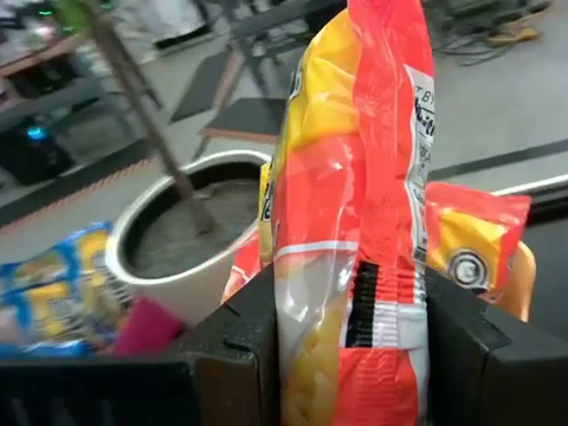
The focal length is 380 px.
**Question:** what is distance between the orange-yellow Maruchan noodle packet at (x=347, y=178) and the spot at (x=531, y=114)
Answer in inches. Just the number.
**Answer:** 78.3

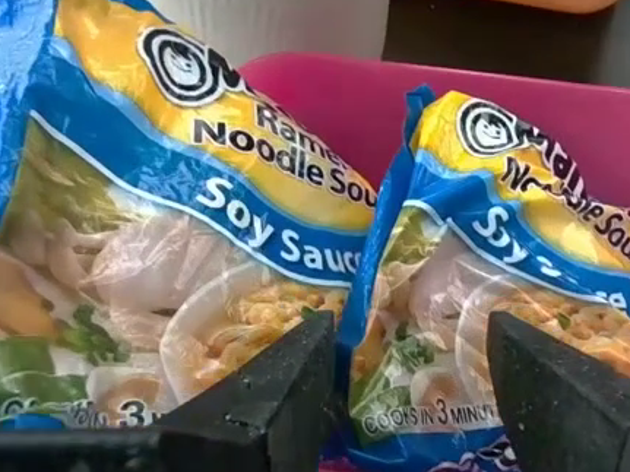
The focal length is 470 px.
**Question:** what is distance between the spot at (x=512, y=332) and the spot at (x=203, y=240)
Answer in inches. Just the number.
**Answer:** 2.9

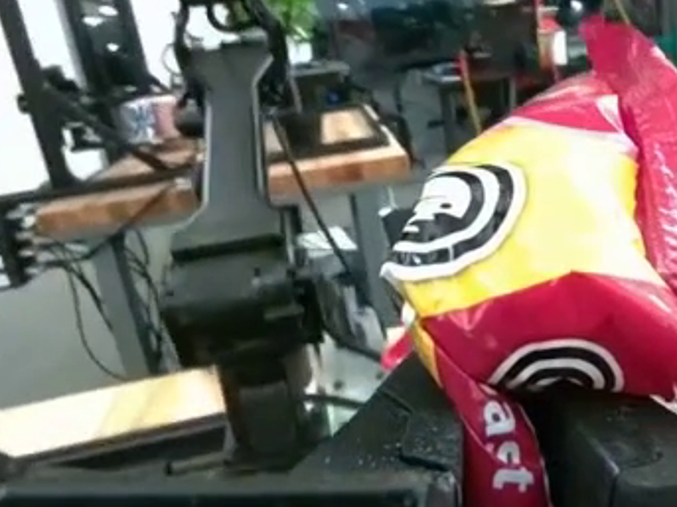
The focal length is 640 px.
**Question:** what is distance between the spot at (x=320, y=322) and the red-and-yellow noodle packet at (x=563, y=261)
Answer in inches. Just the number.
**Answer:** 13.5

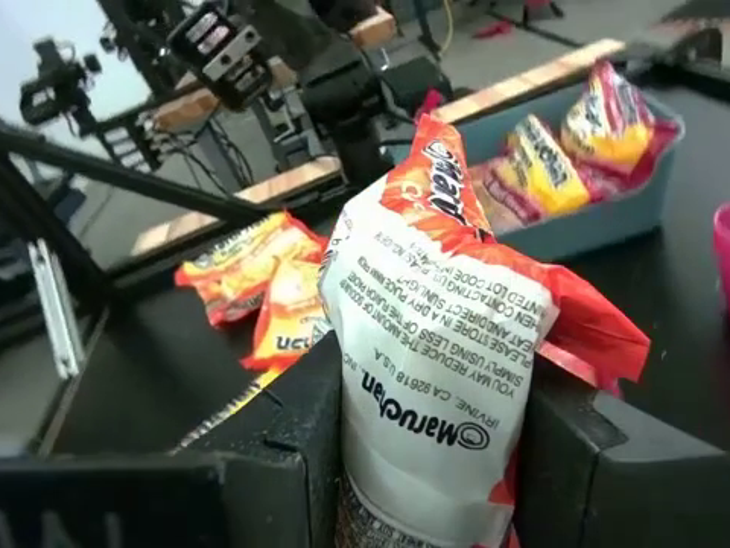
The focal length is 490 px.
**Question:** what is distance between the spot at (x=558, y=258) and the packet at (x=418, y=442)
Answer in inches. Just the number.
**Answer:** 12.8

